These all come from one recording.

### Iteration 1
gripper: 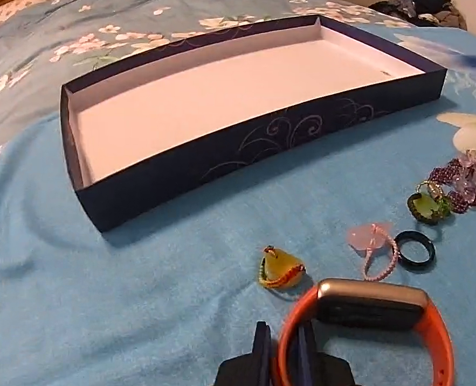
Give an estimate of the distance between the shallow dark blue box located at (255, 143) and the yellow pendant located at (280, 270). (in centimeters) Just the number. 8.3
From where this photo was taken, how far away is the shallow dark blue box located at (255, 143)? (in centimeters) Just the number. 19.2
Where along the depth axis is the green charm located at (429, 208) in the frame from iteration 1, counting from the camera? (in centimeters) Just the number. 15.6

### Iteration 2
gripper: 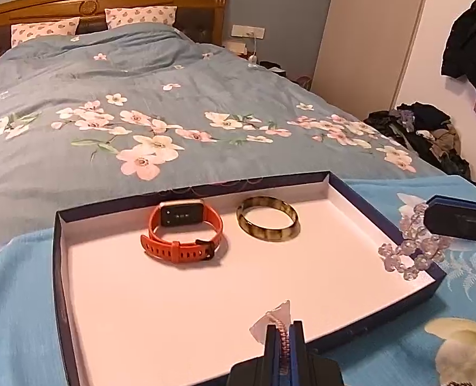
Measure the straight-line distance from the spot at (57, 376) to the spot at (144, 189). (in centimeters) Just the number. 33.5

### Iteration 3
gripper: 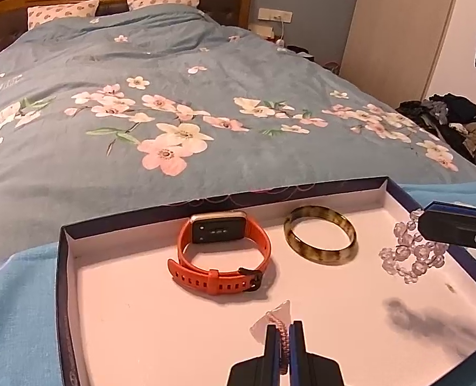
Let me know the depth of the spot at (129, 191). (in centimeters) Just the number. 40.6
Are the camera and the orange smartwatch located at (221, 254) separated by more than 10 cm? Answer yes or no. Yes
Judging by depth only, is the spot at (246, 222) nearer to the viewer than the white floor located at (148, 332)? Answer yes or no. No
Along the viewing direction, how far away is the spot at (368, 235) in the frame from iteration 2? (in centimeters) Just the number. 32.7

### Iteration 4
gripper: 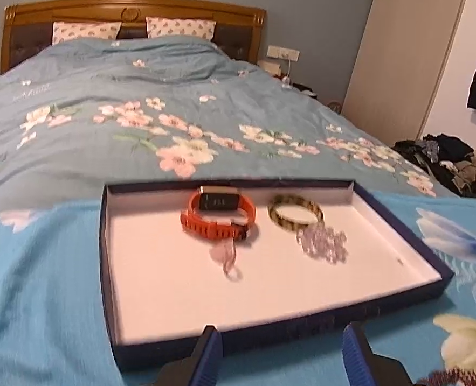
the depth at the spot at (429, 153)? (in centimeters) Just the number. 155.6

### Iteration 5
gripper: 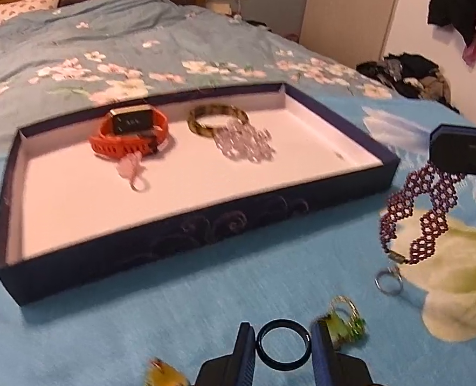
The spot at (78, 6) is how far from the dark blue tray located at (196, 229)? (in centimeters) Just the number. 193.5

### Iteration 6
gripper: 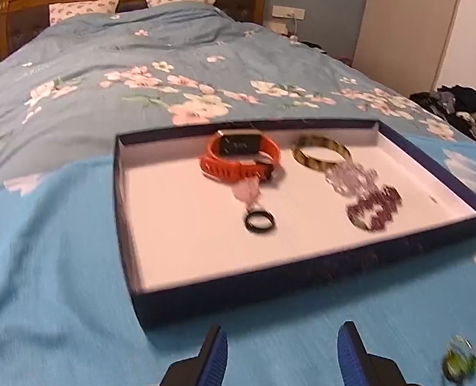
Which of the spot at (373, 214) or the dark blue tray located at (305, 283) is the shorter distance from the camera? dark blue tray located at (305, 283)
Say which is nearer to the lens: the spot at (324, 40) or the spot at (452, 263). spot at (452, 263)
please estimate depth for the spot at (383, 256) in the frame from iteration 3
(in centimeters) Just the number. 18.9
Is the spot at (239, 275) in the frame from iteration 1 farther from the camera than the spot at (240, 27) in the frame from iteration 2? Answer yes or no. No
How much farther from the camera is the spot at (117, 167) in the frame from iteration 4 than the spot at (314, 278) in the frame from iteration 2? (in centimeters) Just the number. 23.9
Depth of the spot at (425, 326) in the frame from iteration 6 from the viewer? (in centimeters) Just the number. 16.9
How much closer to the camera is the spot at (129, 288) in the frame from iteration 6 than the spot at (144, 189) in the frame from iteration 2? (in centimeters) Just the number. 33.1
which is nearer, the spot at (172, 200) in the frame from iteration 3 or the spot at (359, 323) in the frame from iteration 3 spot at (359, 323) in the frame from iteration 3
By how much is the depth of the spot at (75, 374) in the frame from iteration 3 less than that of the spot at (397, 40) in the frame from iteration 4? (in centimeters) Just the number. 190.5
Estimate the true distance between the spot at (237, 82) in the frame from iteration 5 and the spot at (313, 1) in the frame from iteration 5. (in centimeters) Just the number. 211.7
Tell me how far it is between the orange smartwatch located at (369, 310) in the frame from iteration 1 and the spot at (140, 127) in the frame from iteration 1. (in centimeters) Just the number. 20.8
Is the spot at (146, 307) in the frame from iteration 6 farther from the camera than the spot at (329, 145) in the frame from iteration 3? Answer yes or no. No
